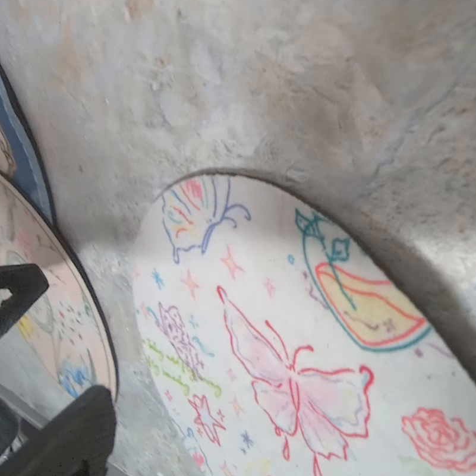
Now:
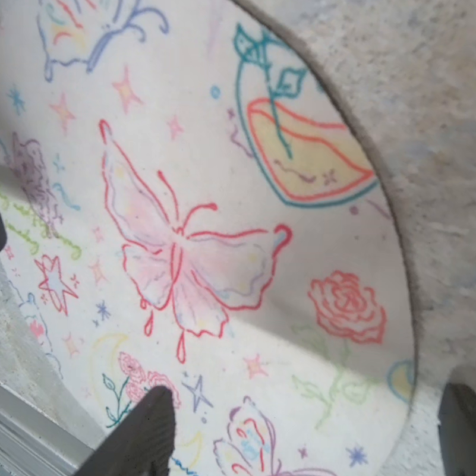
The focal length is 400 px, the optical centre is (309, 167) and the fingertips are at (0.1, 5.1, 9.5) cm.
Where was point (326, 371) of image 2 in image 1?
out of view
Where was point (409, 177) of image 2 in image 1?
out of view
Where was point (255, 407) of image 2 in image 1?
out of view
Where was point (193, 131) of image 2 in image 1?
[282, 289]
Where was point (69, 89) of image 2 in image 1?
[191, 267]
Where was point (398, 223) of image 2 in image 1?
[473, 356]
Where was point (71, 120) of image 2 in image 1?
[197, 289]
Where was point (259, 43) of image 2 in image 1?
[312, 221]
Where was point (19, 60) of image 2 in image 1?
[155, 251]
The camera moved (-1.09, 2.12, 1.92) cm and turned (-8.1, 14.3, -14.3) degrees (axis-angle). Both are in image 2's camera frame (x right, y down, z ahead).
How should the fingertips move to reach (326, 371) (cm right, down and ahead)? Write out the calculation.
In image 1: out of view, so can't triangulate
Depth by eye ≈ 11.0 cm
Right of the camera ≈ 0.5 cm
Down from the camera ≈ 5.2 cm
From the fingertips = (right, down, depth) − fingertips = (0.5, 5.2, 11.0) − (0.1, 5.1, 9.5) = (0.4, 0.1, 1.5) cm
Would closing now pinch that exact spot? maybe
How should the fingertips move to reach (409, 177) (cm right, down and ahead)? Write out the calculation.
In image 1: out of view, so can't triangulate
Depth by eye ≈ 8.3 cm
Right of the camera = (x − centre x) × depth ÷ focal length = (409 − 309) × 8.3 ÷ 400 = 2.1 cm
Down from the camera = (y − centre y) × depth ÷ focal length = (177 − 167) × 8.3 ÷ 400 = 0.2 cm
From the fingertips = (right, down, depth) − fingertips = (2.1, 0.2, 8.3) − (0.1, 5.1, 9.5) = (2.0, -4.9, -1.2) cm
Would closing now pinch that exact spot? no
